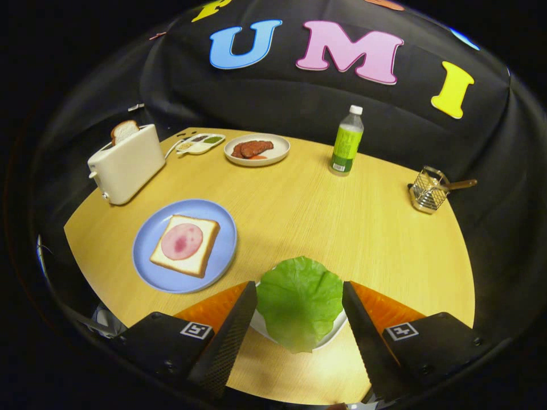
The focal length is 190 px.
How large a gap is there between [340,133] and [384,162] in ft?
0.870

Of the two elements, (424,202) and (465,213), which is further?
(465,213)

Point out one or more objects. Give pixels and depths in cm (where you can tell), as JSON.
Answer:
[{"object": "utensil", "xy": [430, 190], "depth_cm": 32.5}, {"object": "green lettuce leaf", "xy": [300, 302]}, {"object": "small condiment tray", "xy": [200, 143], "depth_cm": 60.8}, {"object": "blue plate", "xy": [220, 259], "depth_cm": 27.1}, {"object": "green-labelled bottle", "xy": [346, 142], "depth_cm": 39.6}, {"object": "small white tray", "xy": [334, 333], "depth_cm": 17.6}]

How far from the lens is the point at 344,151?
0.413m

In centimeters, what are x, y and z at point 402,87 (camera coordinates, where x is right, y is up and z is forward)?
(40.6, 47.7, 39.3)

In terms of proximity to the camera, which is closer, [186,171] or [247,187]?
[247,187]

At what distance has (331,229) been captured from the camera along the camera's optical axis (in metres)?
0.323

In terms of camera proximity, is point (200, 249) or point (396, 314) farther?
point (200, 249)

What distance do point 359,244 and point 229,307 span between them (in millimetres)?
264

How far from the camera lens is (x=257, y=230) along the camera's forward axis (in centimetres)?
33.0

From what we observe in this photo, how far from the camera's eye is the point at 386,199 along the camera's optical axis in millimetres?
388

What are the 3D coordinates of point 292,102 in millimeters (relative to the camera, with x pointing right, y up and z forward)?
(51, 444, 602)

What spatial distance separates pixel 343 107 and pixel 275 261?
2.024 feet

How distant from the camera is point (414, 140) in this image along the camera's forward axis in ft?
1.708

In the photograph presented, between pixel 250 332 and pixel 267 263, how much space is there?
0.124 m

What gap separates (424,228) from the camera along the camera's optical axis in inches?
12.28

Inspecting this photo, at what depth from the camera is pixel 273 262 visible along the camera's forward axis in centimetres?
27.9

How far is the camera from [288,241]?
30.9 centimetres
